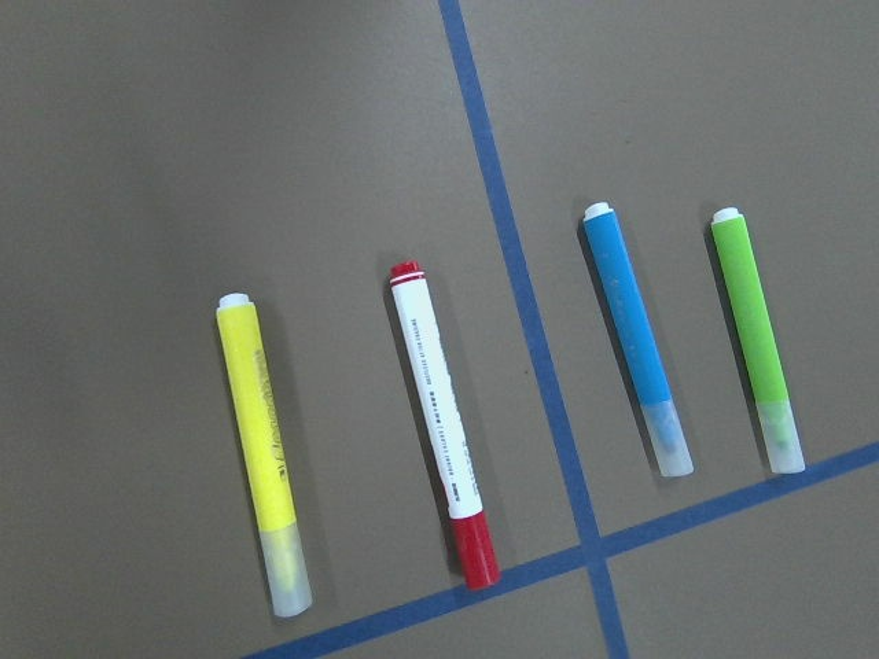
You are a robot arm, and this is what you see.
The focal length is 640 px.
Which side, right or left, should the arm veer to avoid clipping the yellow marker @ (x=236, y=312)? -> right
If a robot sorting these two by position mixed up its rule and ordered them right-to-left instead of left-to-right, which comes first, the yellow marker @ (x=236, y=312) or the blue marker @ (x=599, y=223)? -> the blue marker
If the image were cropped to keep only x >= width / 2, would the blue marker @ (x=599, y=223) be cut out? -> no
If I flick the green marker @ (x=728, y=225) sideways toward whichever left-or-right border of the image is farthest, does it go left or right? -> left
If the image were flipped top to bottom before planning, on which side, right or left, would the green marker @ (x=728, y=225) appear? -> right
